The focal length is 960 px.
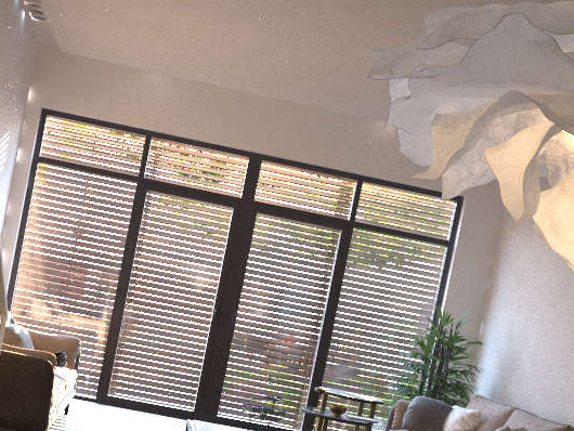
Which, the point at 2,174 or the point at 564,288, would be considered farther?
the point at 2,174

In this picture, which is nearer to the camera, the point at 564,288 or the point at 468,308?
the point at 564,288

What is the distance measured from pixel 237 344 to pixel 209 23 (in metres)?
3.78

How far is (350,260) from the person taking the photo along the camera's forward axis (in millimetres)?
10404

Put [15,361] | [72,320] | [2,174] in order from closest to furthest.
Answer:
[15,361], [2,174], [72,320]

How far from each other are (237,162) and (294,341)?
2.00m

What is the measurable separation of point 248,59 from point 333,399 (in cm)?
382

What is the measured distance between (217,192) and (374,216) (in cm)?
171

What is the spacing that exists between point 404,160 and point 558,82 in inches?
349

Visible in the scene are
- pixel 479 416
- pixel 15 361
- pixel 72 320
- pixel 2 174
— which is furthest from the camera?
pixel 72 320

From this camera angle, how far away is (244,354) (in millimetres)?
10179

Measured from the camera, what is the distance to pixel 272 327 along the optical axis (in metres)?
10.2

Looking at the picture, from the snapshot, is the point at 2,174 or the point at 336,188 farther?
the point at 336,188

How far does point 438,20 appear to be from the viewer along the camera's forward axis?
5.30ft

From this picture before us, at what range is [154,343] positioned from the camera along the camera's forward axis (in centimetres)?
1006

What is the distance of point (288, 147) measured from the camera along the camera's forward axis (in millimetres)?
10226

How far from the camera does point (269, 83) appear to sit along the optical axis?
30.7 ft

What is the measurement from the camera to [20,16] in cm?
879

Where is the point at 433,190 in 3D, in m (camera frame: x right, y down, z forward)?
(1.56, -0.26, 10.48)

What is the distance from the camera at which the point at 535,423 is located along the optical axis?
24.3 ft

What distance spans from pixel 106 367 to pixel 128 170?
2089mm

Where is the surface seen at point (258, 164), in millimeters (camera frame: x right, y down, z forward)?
(-307, -534, 10279)

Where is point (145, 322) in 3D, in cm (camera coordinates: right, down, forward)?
(-150, 113, 1007)
